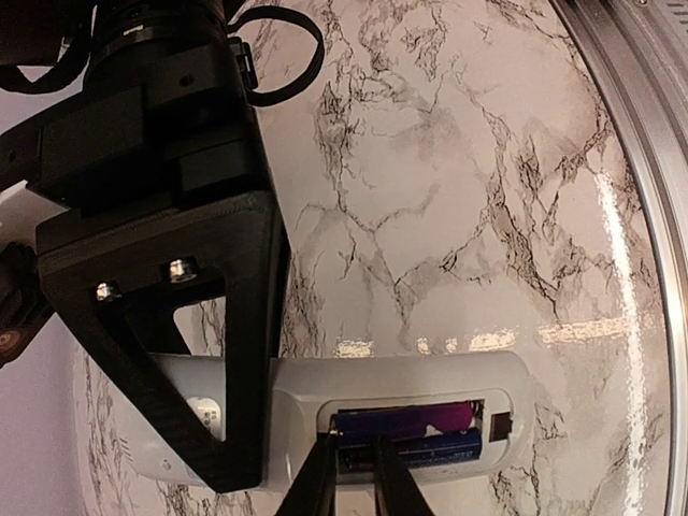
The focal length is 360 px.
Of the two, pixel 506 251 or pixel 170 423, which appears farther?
pixel 506 251

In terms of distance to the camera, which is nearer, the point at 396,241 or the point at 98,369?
the point at 396,241

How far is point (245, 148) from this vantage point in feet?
0.241

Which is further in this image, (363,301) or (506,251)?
(363,301)

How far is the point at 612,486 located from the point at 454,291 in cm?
15.6

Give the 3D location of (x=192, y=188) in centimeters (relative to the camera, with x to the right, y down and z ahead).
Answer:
(-3.3, -1.6, 7.1)

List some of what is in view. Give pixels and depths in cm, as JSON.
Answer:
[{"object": "white remote control", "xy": [409, 382], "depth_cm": 10.1}]

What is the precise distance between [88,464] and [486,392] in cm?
58.5

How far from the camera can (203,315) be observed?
0.314m

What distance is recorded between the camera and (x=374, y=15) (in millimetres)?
300

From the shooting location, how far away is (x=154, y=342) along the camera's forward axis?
0.112 metres

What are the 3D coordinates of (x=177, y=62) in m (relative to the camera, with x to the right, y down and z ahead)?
(-0.035, -0.041, 0.060)

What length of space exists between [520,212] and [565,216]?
29mm

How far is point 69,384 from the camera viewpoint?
457 millimetres

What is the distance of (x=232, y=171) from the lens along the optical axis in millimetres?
72

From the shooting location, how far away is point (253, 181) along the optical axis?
75 mm

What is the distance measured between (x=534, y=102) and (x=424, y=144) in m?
0.086

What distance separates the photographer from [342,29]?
1.036 ft
